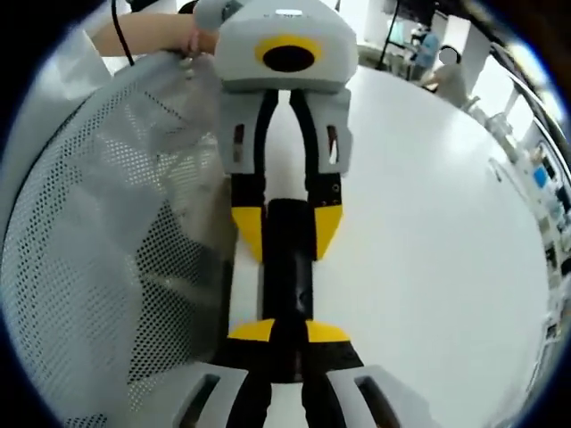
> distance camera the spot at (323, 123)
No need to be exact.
11 cm
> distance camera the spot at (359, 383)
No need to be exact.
5 cm
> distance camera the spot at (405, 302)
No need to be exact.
14 cm
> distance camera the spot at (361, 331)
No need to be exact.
14 cm
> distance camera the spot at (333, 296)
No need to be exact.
15 cm
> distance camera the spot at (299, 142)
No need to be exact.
21 cm
